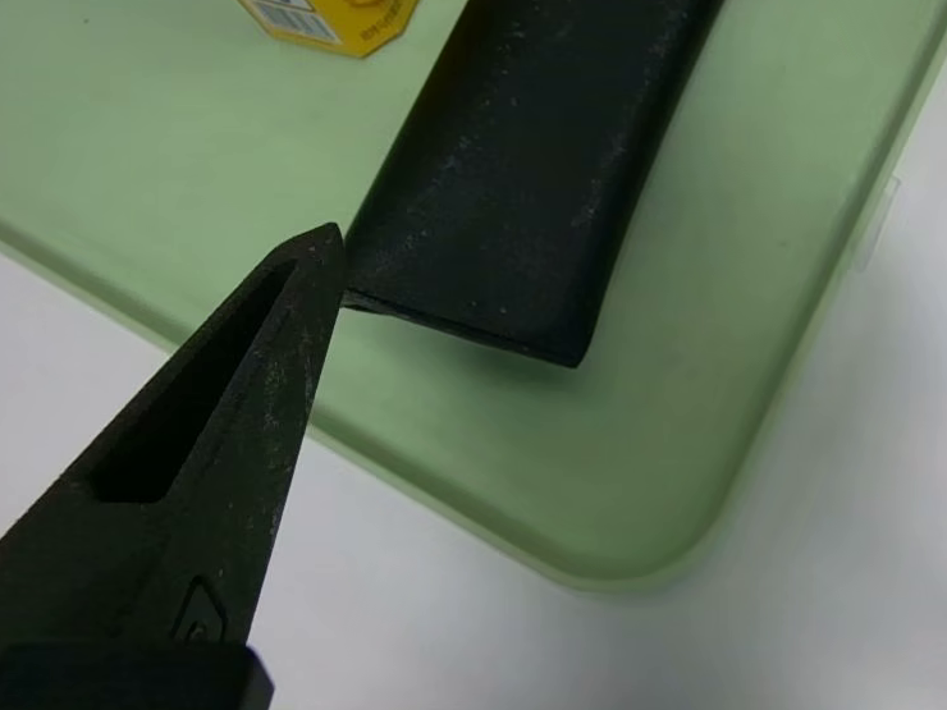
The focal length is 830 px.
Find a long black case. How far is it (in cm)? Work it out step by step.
Pixel: (562, 88)
Edge pixels: (445, 44), (664, 136)
Apparent size = sqrt((664 - 445)**2 + (136 - 44)**2) = 238 px
True size ~ 6.7 cm
Depth = focal length * true size / apparent size = 830 * 6.7 / 238 = 23.4 cm
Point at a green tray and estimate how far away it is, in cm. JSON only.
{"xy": [82, 141], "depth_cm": 29.3}
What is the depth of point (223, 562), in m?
0.079
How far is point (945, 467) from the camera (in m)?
0.210
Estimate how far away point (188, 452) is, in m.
0.085
